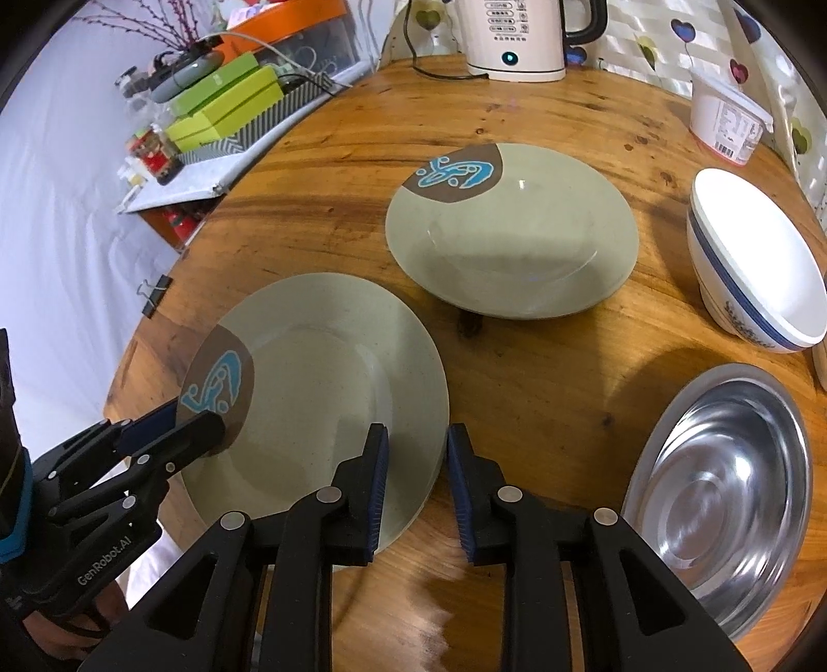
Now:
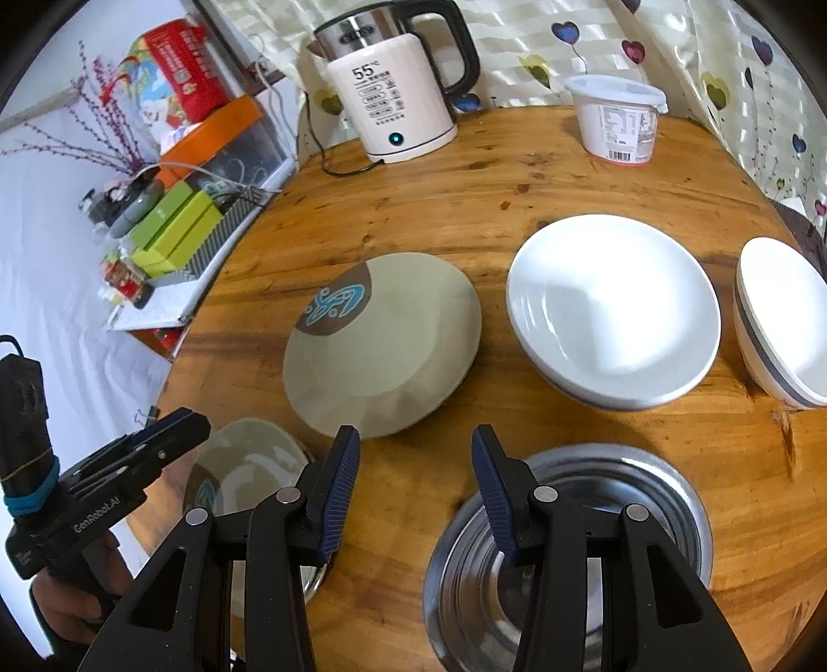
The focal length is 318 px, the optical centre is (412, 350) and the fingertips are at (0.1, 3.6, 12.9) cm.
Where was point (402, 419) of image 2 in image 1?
[537, 308]
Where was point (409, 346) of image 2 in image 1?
[550, 236]
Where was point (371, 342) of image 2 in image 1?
[500, 222]
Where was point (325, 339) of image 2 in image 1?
[442, 205]
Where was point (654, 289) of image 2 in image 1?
[777, 261]
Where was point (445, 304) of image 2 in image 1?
[593, 206]
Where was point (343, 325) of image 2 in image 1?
[465, 197]
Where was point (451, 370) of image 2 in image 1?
[604, 274]
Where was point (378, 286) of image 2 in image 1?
[510, 170]
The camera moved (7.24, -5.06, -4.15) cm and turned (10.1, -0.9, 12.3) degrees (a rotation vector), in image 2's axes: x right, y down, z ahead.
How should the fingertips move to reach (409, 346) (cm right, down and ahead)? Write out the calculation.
Match in image 1: (550, 236)
Lens distortion: too large to triangulate
Estimated depth ≈ 21.3 cm
Right of the camera = (x − centre x) × depth / focal length = (409 − 412) × 21.3 / 318 = -0.2 cm
Down from the camera = (y − centre y) × depth / focal length = (346 − 350) × 21.3 / 318 = -0.3 cm
Offset = (right, down, depth) − fingertips = (-0.2, -0.3, 21.3) − (0.1, 3.6, 12.9) = (-0.3, -3.9, 8.4) cm
Would closing now pinch that exact spot? no
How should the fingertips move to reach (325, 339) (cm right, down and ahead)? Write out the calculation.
Match in image 1: (442, 205)
Lens distortion: small
Corrected for the turn = (442, 205) rotated by (-10.1, 0.9, -12.3) degrees = (421, 265)
Parallax in x = 421 − 325 = 96 px
Pixels from centre = 421 − 412 = 9 px
Depth = (focal length × move right − pixels from centre × move ahead) / parallax = (318 × 7.24 − 9 × (-4.15)) / 96 = (2302.32 − (-37.35)) / 96 = 2339.67 / 96 = 24.4 cm
Right of the camera ≈ -6.9 cm
Down from the camera ≈ -0.9 cm
Offset = (right, down, depth) − fingertips = (-6.9, -0.9, 24.4) − (0.1, 3.6, 12.9) = (-7.0, -4.5, 11.5) cm
Would closing now pinch that exact spot? no
